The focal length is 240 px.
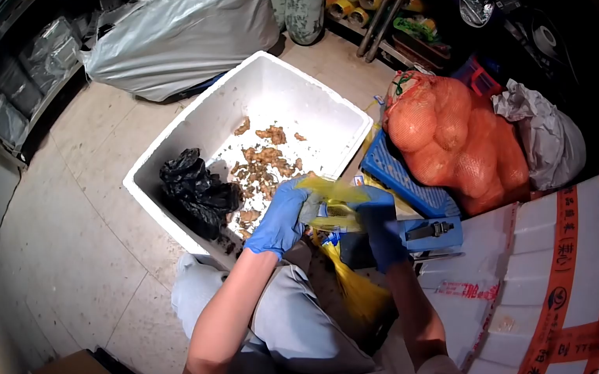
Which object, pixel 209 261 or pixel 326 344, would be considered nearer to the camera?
pixel 326 344

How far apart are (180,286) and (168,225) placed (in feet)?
0.73

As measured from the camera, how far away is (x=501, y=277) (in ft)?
1.22

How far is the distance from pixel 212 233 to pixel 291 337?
1.485 feet

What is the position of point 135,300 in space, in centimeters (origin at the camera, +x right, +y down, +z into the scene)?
(-60.3, 40.1, 64.9)

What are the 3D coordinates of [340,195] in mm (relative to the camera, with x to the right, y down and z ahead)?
(59, 12, 349)

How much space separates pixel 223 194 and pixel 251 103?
0.39m

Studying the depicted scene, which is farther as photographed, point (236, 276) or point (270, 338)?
point (270, 338)

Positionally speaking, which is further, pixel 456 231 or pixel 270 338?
pixel 456 231

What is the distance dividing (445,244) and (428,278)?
163 mm

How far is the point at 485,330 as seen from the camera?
32.3 cm

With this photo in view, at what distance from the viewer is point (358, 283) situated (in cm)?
76.5

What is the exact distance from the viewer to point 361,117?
26.27 inches

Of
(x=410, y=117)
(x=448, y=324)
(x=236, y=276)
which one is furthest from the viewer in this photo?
(x=410, y=117)

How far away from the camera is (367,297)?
754mm

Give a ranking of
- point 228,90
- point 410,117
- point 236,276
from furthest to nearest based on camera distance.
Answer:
point 228,90, point 410,117, point 236,276

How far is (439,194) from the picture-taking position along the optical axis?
78.7 centimetres

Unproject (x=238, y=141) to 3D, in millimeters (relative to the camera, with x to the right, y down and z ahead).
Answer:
(-231, -175, 883)

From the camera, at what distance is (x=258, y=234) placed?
0.30 metres

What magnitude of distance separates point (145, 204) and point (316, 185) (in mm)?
432

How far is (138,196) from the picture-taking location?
1.656 ft

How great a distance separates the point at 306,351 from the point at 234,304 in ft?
0.52

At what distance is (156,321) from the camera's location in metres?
0.65
